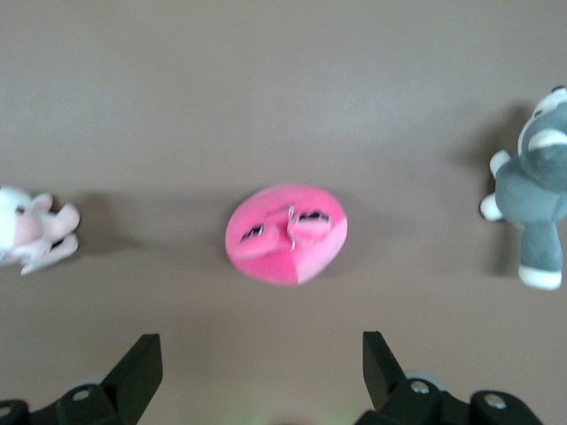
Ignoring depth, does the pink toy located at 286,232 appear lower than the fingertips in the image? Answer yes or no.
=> No.
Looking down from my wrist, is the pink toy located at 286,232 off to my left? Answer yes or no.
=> No.
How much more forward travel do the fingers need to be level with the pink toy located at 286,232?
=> ~0.282 m.
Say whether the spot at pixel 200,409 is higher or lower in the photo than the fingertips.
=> Lower.
